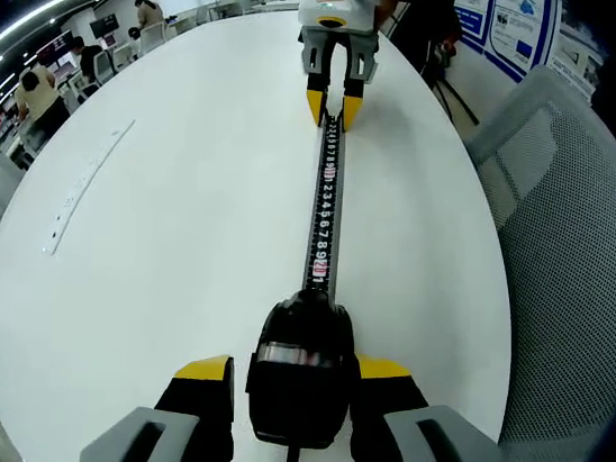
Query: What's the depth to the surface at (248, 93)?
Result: Approximately 13.9 in.
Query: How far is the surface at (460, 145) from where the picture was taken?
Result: Maybe 11.2 in.
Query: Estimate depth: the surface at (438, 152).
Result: The depth is 10.7 in.
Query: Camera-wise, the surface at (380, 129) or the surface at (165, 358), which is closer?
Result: The surface at (165, 358) is closest.
